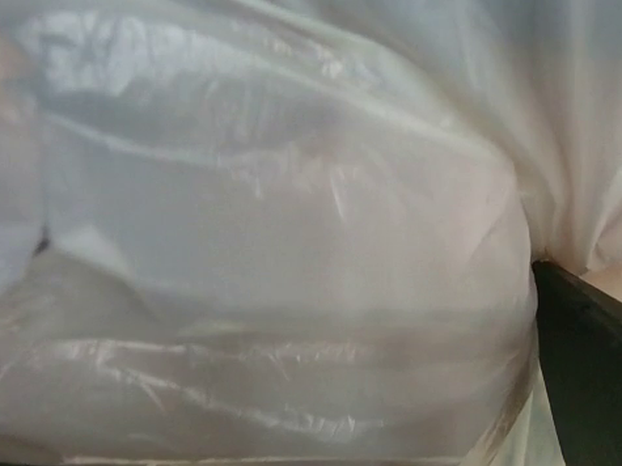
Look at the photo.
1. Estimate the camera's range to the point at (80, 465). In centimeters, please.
about 9.5 cm
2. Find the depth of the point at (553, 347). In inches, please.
about 4.9 in
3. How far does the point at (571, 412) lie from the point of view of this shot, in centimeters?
about 11.6 cm
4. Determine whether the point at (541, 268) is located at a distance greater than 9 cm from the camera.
yep
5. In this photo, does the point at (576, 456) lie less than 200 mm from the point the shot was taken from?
yep
